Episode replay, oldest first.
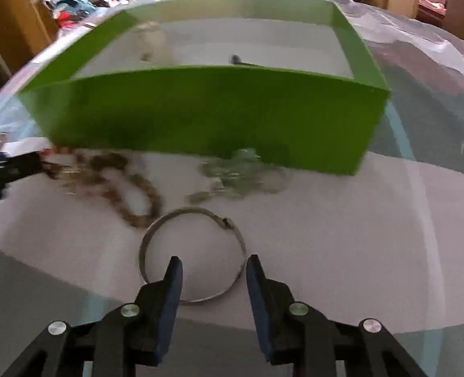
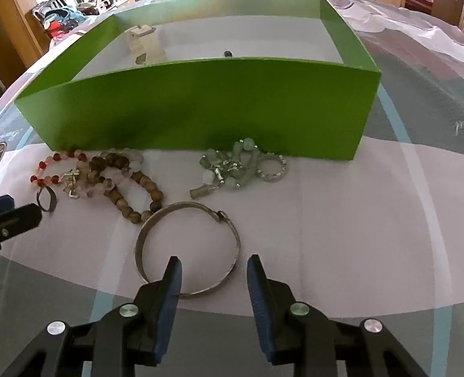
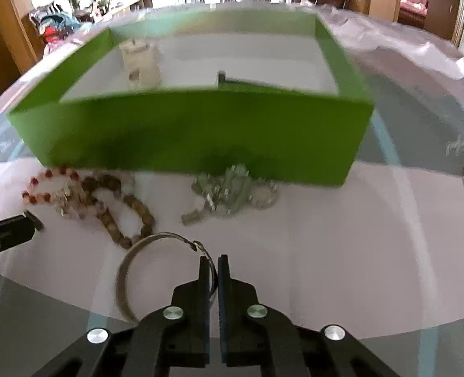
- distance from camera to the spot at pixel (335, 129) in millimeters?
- 127 millimeters.
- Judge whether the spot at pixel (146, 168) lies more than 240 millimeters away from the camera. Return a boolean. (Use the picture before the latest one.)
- False
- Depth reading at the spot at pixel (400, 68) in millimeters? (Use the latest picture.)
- 282 millimeters.
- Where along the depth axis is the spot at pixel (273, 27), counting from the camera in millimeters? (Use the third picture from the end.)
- 252 millimeters.
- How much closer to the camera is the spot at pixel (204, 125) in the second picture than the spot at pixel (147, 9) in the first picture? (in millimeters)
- 95 millimeters.
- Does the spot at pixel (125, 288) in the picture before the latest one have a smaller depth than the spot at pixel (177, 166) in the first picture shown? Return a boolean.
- True
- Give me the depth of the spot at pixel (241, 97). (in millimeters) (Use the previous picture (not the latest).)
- 132 millimeters.
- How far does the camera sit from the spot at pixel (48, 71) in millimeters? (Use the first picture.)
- 171 millimeters.
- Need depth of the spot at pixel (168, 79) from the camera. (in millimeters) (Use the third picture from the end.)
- 124 millimeters.
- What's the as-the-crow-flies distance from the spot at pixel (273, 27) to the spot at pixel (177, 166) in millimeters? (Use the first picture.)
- 215 millimeters.
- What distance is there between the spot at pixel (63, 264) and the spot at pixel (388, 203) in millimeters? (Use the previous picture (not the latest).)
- 222 millimeters.
